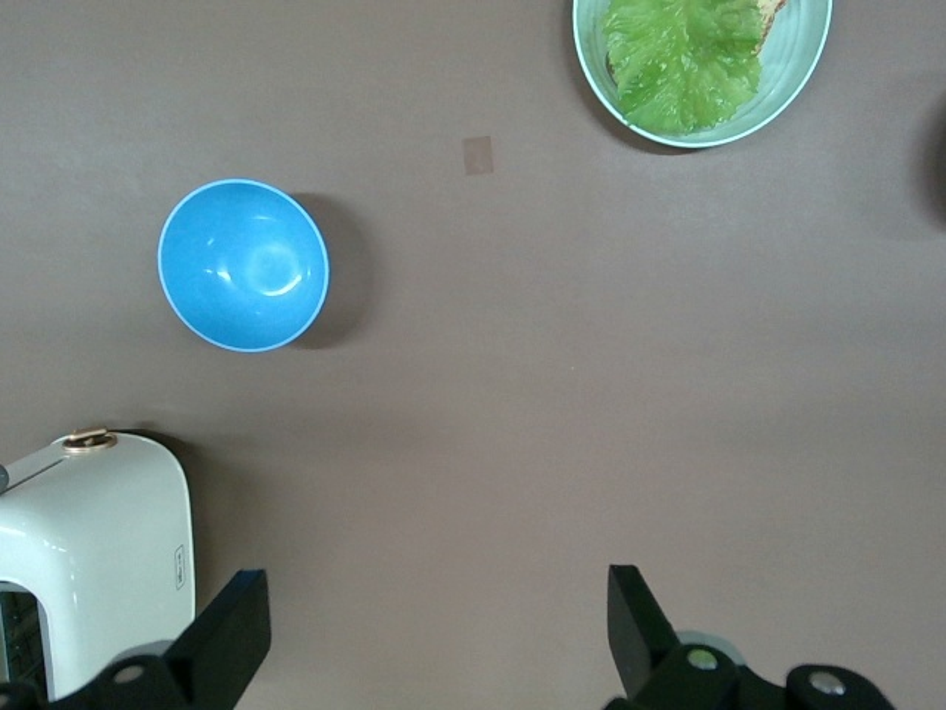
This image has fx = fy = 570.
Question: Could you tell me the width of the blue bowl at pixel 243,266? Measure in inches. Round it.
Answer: 5 inches

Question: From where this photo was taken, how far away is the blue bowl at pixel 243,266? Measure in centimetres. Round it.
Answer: 49 centimetres

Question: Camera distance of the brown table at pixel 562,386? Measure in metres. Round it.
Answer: 0.52 metres

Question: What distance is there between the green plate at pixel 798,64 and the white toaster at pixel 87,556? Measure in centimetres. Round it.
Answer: 65 centimetres

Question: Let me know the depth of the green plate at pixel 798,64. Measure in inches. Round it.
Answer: 18 inches

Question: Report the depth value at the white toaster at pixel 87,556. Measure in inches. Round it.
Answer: 16 inches

